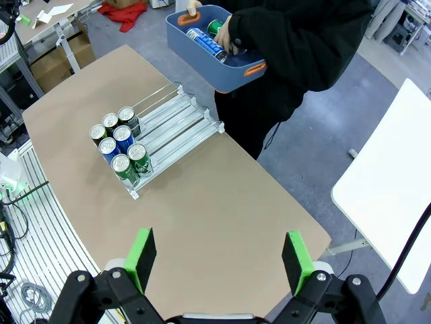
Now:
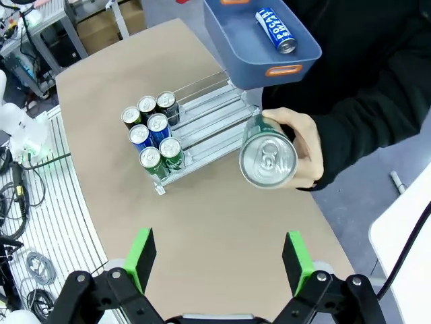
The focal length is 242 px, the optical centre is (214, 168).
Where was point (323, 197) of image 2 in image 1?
[290, 187]
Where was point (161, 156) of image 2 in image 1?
[130, 160]
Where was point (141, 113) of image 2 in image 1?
[106, 128]
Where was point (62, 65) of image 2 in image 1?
[22, 108]
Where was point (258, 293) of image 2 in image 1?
[242, 269]
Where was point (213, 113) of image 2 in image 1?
[170, 121]
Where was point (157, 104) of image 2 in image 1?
[119, 119]
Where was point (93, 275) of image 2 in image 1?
hidden
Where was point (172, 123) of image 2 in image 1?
[135, 135]
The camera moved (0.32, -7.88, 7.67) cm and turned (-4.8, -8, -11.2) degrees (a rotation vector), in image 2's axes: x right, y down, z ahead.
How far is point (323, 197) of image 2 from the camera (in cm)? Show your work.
Match in image 1: (290, 187)
Lens distortion: too large to triangulate
Depth by eye ≈ 158.4 cm
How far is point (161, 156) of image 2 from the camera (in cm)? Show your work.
Match in image 1: (130, 160)
Lens distortion: small
With the camera's turn undone = (130, 160) rotated by (4.8, 8, 11.2) degrees = (171, 128)
Parallax in y = 128 − 156 = -28 px
Pixels from centre = 128 − 168 = -40 px
Depth = (focal length × move down − pixels from centre × move ahead) ÷ parallax = (242 × (-7.88) − (-40) × 7.67) ÷ (-28) = (-1906.96 − (-306.8)) ÷ (-28) = -1600.16 ÷ (-28) = 57.1 cm
